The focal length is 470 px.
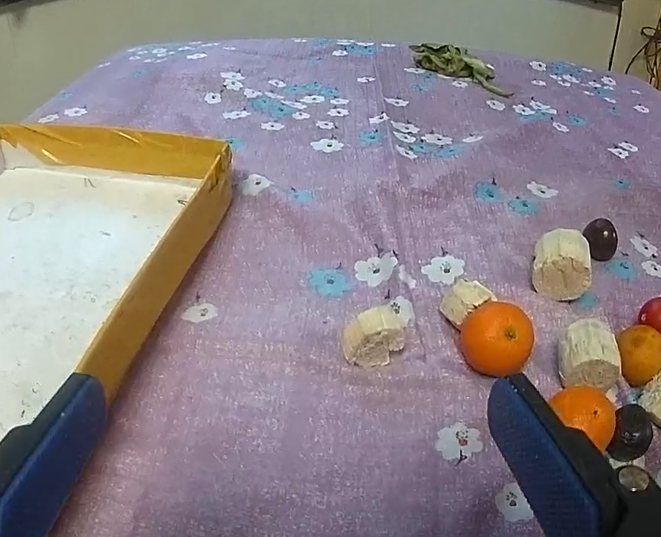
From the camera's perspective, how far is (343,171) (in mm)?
345

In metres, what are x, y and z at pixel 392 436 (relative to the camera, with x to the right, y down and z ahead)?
(0.027, 0.071, 0.187)

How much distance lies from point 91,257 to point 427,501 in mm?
232

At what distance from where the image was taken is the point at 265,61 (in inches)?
21.83

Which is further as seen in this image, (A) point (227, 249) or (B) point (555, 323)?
(A) point (227, 249)

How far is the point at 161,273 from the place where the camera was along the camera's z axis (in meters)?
0.22

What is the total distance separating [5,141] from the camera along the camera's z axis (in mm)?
319

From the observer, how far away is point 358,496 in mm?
166

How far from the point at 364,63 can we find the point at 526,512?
54.7 cm

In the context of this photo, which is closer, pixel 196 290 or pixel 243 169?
pixel 196 290

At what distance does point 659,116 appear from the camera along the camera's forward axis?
1.655ft

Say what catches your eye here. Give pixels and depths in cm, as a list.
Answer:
- orange [583,414]: 16.2 cm
- yellow-walled tray [171,266]: 22.8 cm

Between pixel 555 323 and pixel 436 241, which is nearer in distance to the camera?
pixel 555 323

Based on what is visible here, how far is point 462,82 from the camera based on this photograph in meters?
0.53

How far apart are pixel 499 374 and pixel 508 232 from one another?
0.12 m

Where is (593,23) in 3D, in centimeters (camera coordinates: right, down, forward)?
(83.8, -74.1, 113.1)

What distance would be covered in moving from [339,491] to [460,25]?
1316 millimetres

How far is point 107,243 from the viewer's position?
272 mm
